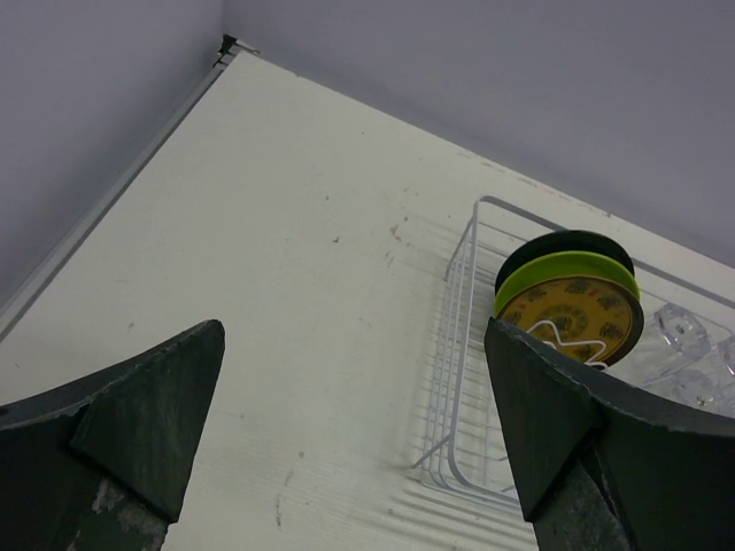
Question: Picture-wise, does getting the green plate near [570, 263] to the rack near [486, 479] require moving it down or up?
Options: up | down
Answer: down

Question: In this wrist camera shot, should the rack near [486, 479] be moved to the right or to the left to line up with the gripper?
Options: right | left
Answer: left

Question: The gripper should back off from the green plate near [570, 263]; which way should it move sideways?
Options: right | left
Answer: left

